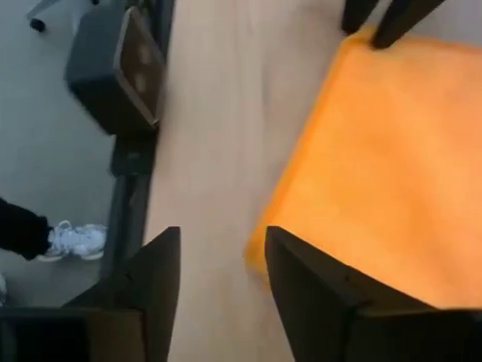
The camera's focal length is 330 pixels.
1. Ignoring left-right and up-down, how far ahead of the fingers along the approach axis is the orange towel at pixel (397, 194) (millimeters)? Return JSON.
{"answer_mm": 33}
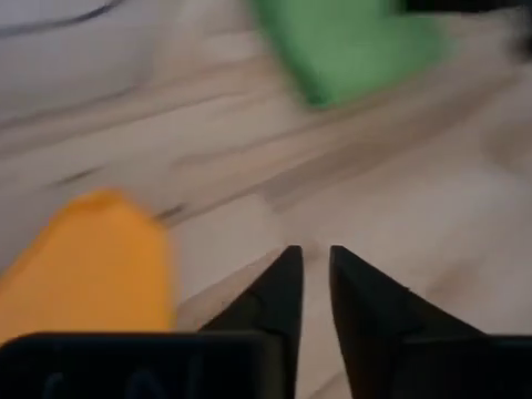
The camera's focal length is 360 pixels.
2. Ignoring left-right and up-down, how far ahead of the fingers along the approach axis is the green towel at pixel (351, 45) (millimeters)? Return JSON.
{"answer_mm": 236}
